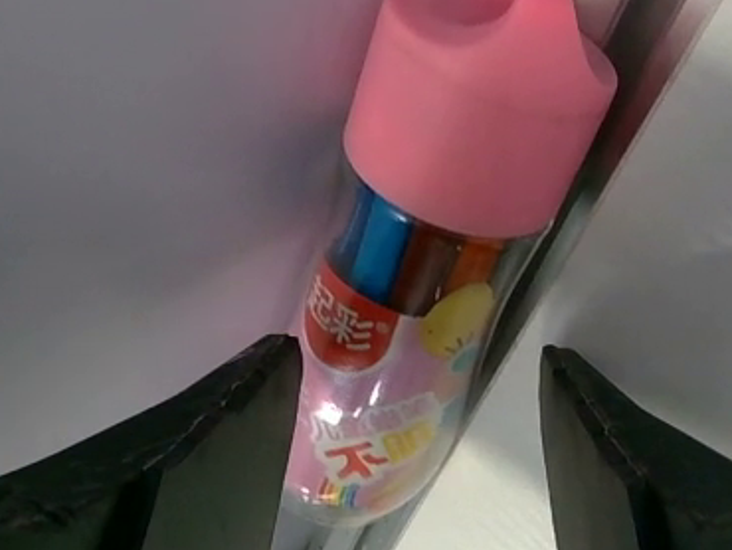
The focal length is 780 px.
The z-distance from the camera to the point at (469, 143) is 0.12 metres.
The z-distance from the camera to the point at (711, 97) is 0.11 metres.
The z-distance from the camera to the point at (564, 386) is 0.12 metres.
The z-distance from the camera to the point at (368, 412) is 0.16 metres.
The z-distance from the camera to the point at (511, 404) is 0.16 metres.
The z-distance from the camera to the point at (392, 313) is 0.15 metres.
